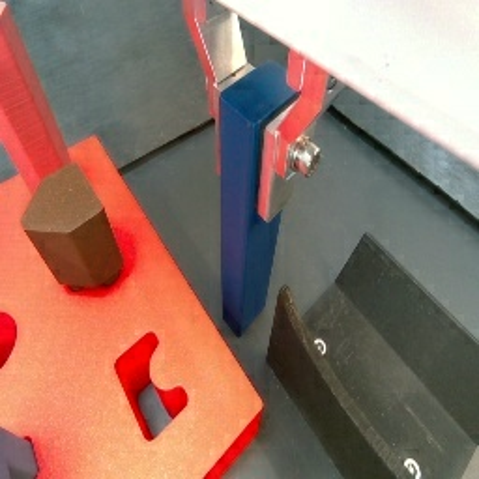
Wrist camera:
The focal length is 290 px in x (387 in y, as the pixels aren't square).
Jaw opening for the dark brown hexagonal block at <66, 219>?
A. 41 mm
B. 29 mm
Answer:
A
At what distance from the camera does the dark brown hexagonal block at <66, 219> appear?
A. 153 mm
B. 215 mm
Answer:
A
